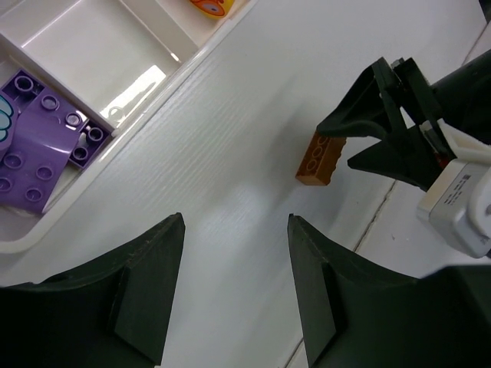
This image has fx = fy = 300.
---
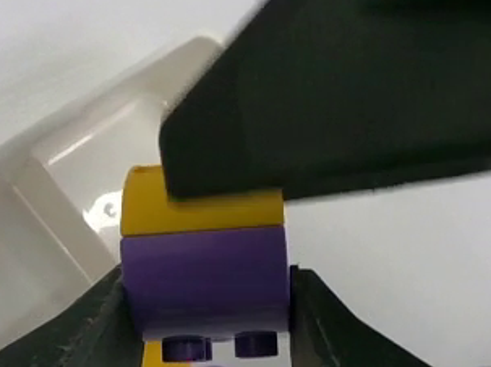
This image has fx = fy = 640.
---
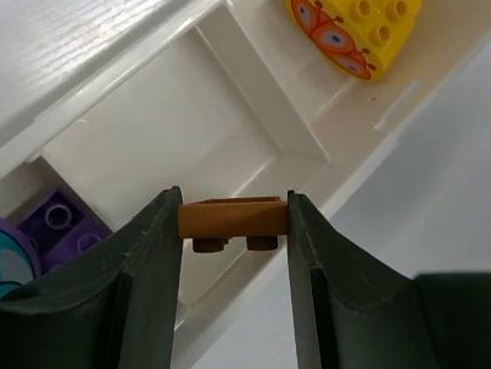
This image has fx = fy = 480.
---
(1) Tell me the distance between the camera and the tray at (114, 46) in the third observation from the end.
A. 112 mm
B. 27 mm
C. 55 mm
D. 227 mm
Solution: D.
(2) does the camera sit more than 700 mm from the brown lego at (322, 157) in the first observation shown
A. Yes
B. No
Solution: B.
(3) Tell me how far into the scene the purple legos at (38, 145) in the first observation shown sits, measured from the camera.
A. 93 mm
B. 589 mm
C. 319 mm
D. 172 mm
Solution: D.
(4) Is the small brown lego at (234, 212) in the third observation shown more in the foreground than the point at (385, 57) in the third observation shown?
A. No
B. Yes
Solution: B.
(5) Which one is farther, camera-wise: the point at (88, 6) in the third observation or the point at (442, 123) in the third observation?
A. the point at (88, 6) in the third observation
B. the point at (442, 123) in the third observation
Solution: B.
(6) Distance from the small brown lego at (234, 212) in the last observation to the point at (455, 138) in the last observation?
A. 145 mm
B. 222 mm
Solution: B.
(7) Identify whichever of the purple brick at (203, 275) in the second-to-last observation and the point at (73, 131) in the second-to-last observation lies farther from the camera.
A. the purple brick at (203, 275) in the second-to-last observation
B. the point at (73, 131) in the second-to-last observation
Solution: B.
